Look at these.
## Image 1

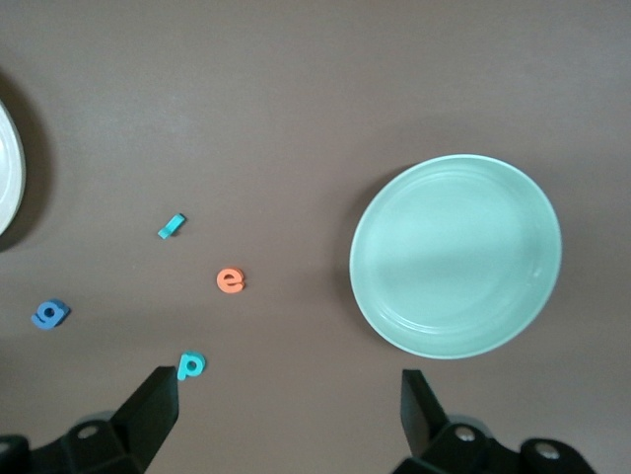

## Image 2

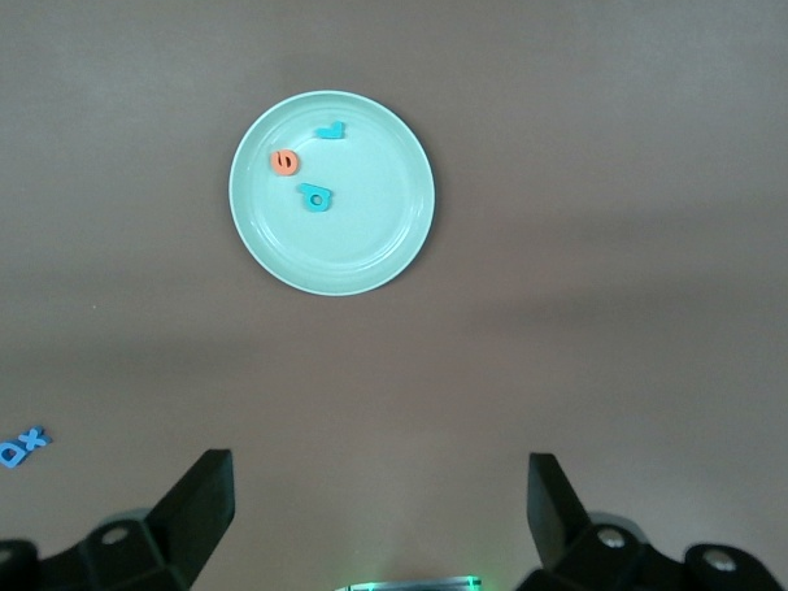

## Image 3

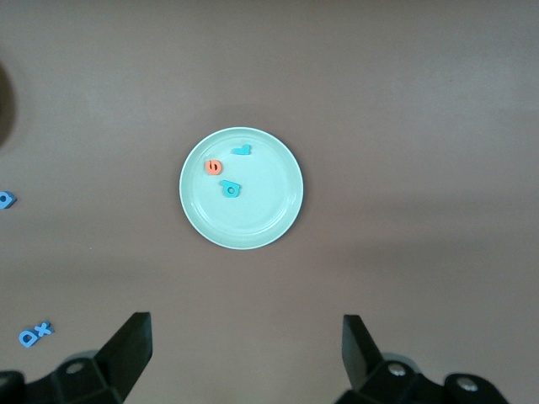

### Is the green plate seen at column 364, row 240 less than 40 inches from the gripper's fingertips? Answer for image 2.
yes

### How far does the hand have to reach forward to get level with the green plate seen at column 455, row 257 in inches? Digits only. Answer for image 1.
8

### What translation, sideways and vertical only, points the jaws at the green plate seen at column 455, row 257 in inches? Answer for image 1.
right 6; up 1

